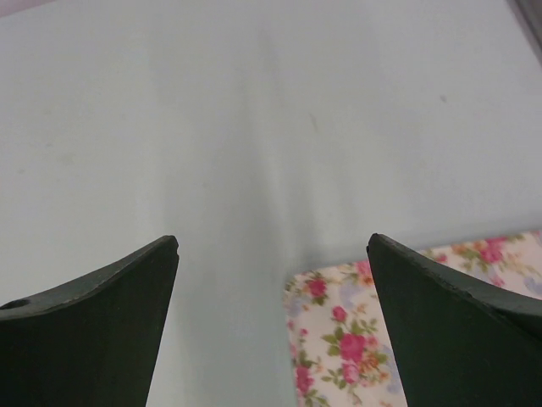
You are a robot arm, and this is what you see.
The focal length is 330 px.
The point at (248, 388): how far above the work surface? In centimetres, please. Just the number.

0.0

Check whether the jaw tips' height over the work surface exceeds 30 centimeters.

no

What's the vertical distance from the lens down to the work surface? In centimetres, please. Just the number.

32.7

